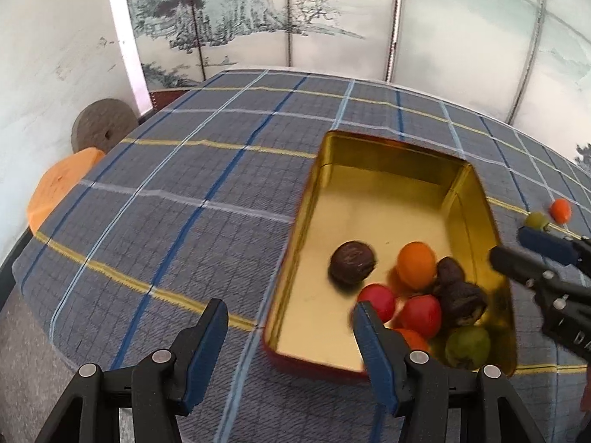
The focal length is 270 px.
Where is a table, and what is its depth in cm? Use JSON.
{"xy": [185, 185], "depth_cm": 29.3}
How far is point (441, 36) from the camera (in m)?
0.57
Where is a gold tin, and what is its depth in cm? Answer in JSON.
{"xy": [378, 159], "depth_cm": 28.2}
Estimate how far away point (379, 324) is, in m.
0.09
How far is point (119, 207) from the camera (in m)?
0.28
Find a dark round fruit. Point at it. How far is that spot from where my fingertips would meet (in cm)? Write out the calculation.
Where the fingertips would meet: at (287, 304), depth ~ 13.1 cm
Dark round fruit: at (352, 261), depth ~ 19.6 cm
Ahead = object depth - fingertip depth = 19.6 - 13.1 = 6.5 cm
Right of the fingertips ~ 4.8 cm
Down from the fingertips ~ -1.5 cm
Distance = sqrt(ahead**2 + right**2 + down**2) = sqrt(6.5**2 + 4.8**2 + (-1.5)**2) = 8.2 cm
